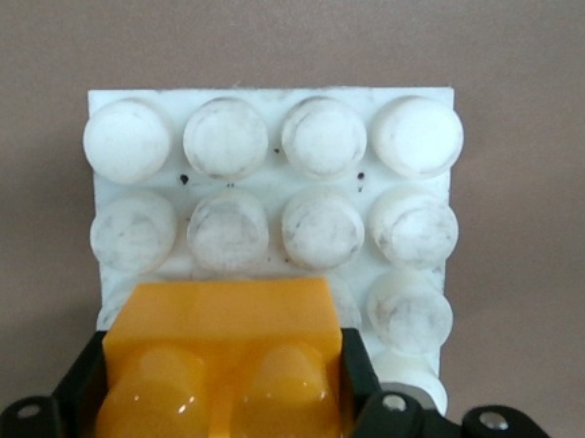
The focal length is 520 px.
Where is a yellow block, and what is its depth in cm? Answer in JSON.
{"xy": [213, 360], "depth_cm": 13.4}
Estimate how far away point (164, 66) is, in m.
0.181
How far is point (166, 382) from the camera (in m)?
0.122
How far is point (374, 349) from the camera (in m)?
0.182
